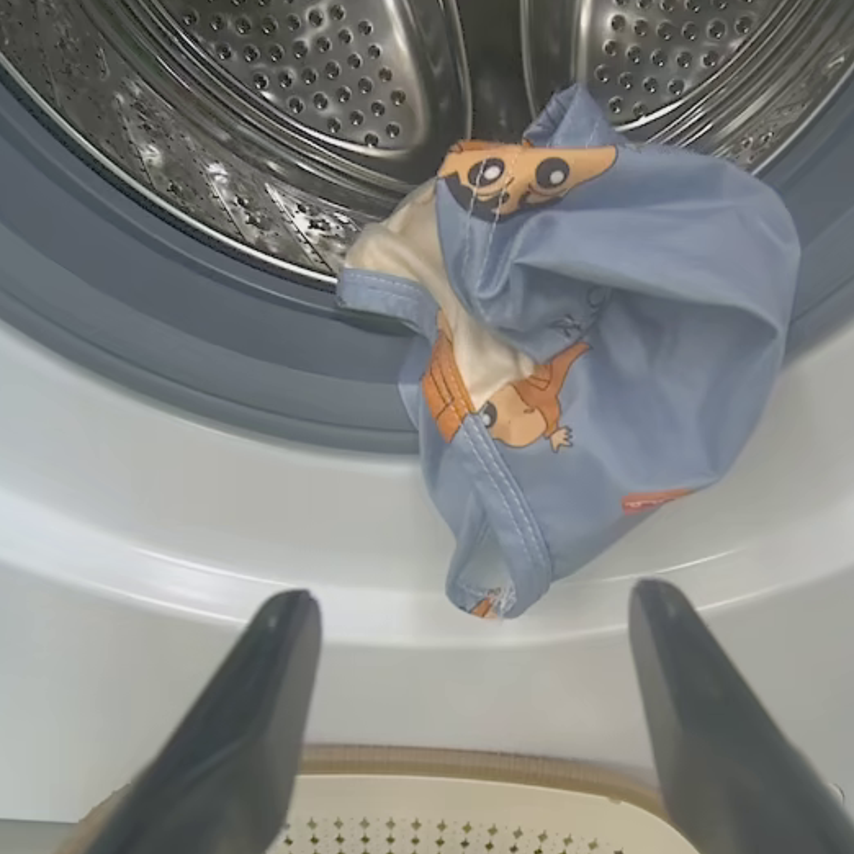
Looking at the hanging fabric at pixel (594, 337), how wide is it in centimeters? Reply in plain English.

The hanging fabric at pixel (594, 337) has a width of 11.3 cm.

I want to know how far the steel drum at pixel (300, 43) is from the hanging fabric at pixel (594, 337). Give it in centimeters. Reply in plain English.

The actual distance between the steel drum at pixel (300, 43) and the hanging fabric at pixel (594, 337) is close to 39.6 cm.

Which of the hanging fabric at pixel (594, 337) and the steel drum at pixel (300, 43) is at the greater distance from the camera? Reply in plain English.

Of the hanging fabric at pixel (594, 337) and the steel drum at pixel (300, 43), the one sitting further away is the steel drum.

